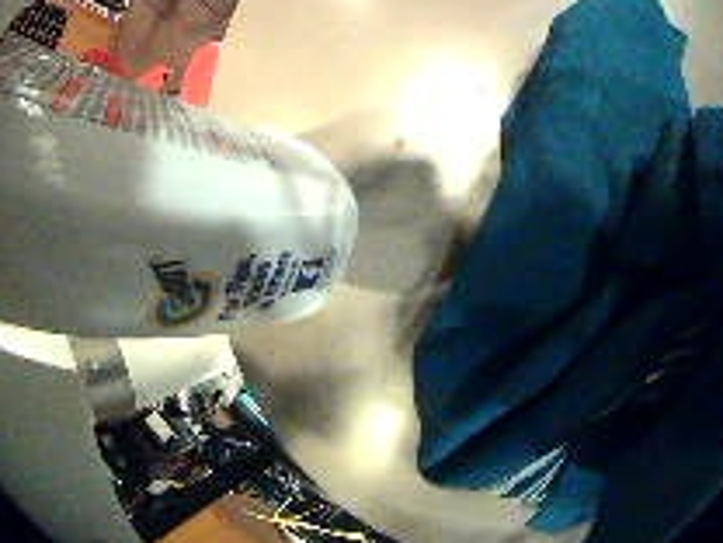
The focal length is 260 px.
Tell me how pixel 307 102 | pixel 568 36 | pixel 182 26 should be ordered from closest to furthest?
pixel 568 36
pixel 307 102
pixel 182 26

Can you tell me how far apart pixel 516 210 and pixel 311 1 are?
0.198m

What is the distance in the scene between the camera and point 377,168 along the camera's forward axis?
4.97 inches

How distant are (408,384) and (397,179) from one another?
10.8cm

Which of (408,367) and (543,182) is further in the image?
(408,367)

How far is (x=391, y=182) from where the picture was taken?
125mm

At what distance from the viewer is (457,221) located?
0.383 feet

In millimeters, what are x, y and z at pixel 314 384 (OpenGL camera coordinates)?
(-28, -71, -165)

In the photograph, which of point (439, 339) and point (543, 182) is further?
point (439, 339)

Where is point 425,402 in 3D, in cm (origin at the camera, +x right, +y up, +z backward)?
(2.4, -5.2, -10.2)

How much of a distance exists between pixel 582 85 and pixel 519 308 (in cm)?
8.8

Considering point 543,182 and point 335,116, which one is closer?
point 543,182

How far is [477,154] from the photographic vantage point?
0.107 meters

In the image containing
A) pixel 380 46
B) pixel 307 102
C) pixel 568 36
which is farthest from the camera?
pixel 307 102

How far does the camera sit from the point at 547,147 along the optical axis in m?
0.074

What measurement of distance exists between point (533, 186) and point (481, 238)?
2.7cm

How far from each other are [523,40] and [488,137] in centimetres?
6.0

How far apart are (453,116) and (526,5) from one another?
8.4 centimetres

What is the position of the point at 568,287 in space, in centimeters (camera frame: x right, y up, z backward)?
(7.4, -1.2, -8.3)

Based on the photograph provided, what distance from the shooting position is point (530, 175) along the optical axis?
79mm

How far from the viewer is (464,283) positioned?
101 mm

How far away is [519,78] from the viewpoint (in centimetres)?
9.0

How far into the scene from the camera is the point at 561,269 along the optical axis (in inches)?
3.24
